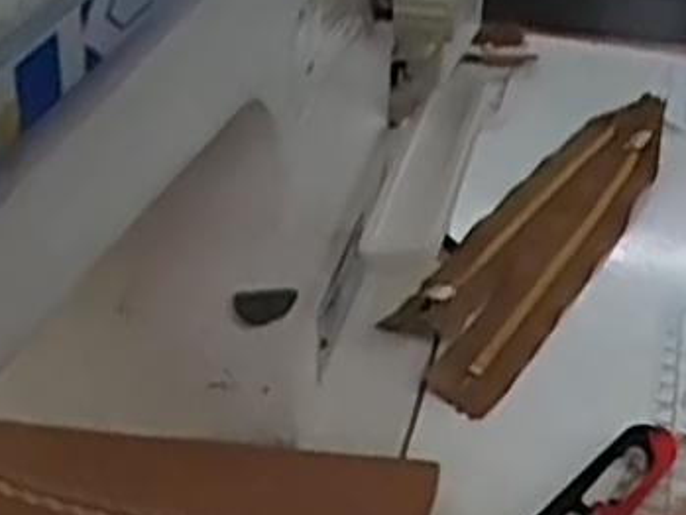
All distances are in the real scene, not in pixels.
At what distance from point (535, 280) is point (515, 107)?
0.503 ft

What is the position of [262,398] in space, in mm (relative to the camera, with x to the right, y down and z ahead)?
(-23, 40, 367)

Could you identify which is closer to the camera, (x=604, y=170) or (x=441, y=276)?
(x=441, y=276)

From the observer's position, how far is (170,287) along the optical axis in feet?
1.115

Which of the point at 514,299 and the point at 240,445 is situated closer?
the point at 240,445

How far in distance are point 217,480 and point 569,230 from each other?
0.640ft

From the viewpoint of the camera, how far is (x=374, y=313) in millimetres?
456

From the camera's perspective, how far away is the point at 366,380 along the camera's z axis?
428 mm

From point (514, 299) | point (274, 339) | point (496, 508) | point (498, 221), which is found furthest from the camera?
point (498, 221)

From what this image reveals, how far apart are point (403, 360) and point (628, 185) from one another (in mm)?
146

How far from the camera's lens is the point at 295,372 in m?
0.382

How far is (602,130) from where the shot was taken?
55.6cm

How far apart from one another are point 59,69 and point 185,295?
0.142 m

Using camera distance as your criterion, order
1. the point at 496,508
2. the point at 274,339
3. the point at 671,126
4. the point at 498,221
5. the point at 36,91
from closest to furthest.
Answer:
1. the point at 36,91
2. the point at 274,339
3. the point at 496,508
4. the point at 498,221
5. the point at 671,126

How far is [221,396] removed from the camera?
36.3cm

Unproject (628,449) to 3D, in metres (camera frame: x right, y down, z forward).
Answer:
(0.087, 0.059, 0.386)

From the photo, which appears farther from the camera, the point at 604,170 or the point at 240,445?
the point at 604,170

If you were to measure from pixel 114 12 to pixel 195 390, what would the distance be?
0.533 ft

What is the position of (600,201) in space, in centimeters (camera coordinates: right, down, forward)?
(10.4, -2.3, 51.1)

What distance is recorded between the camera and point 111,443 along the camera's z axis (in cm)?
37.3

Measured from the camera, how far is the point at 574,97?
61.4 centimetres

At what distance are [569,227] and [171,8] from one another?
11.16 inches

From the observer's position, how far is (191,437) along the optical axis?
0.369m
